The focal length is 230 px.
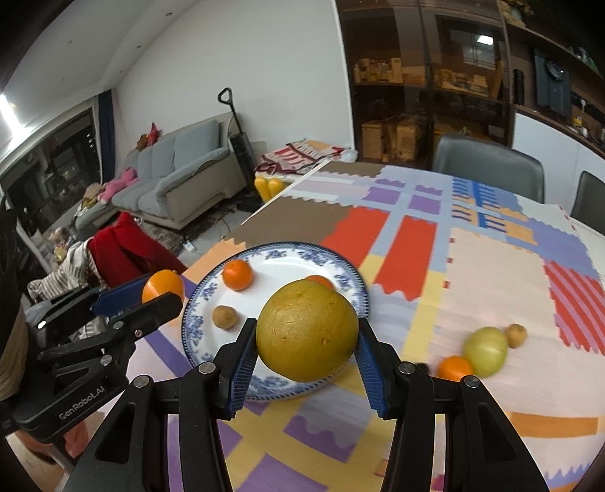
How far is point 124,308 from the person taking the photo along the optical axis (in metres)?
0.137

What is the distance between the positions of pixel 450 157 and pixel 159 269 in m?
0.775

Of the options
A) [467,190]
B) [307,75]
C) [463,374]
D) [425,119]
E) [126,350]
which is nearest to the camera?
[126,350]

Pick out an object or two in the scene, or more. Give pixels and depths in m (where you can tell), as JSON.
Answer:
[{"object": "patchwork tablecloth", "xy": [492, 273], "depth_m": 0.247}, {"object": "large yellow-green citrus fruit", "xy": [307, 335], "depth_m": 0.090}, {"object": "small brown fruit", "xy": [515, 334]}, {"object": "small orange fruit", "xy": [455, 369], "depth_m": 0.151}, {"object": "red garment", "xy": [124, 250], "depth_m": 0.407}]

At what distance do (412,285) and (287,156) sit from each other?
134.4 centimetres

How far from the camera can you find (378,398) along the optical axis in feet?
0.223

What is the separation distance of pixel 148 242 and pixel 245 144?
5.095 ft

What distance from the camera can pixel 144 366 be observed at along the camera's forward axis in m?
0.214

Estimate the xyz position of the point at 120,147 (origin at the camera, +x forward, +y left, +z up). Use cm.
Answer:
(320.6, 379.4, 232.3)

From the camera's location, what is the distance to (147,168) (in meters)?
2.523

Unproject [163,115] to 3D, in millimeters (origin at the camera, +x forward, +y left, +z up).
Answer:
(2145, 1834, 1867)

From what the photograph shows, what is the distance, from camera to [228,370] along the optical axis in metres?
0.076

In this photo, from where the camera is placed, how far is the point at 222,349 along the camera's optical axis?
0.295 feet

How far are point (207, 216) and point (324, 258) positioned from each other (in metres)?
2.078

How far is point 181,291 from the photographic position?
14.7 centimetres

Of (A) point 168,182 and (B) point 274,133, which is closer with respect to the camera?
(A) point 168,182

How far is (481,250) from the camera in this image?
28.2cm

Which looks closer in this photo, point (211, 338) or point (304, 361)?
point (304, 361)
